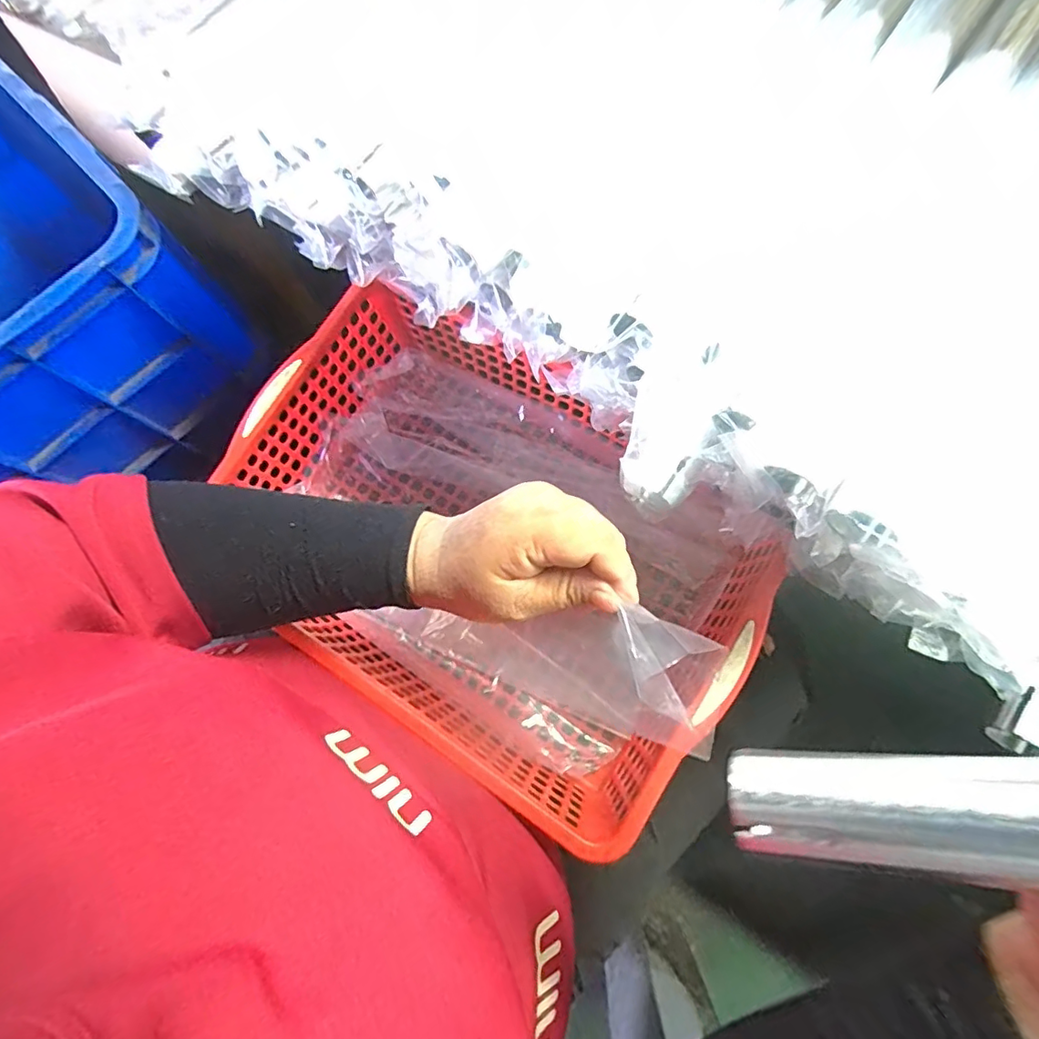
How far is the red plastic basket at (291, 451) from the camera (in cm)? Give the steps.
Endpoints: (256, 400), (727, 728)
True size ≈ 42.8 cm
Apparent size = √((727 - 256)² + (728 - 400)²) = 574 px
Focal length ≈ 530 px
Depth = focal length × true size / apparent size = 530 × 42.8 / 574 = 39.5 cm
